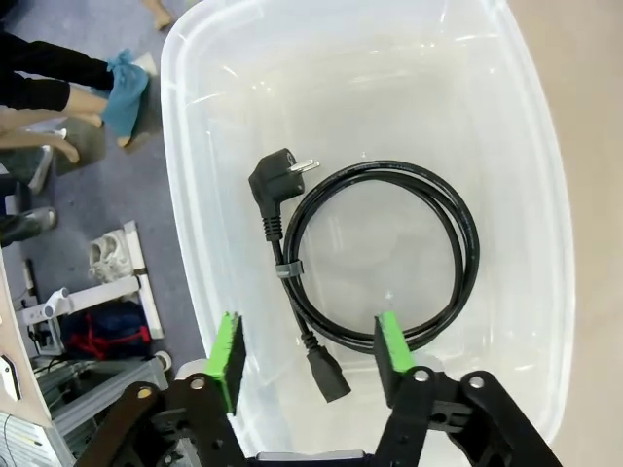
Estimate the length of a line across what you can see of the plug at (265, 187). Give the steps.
Physical span ~ 3.3 cm
Edges: (248, 178), (288, 199)
Span in the image = sqrt((288 - 248)**2 + (199 - 178)**2) = 45 px
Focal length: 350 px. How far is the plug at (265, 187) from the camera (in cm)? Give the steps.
Distance = focal length * physical span / span in the image = 350 * 3.3 / 45 = 25.7 cm
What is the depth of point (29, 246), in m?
1.579
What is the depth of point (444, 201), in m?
0.241
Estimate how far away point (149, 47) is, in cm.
131.9
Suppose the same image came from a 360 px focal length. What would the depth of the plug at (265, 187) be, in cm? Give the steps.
Distance = focal length * physical span / span in the image = 360 * 3.3 / 45 = 26.4 cm
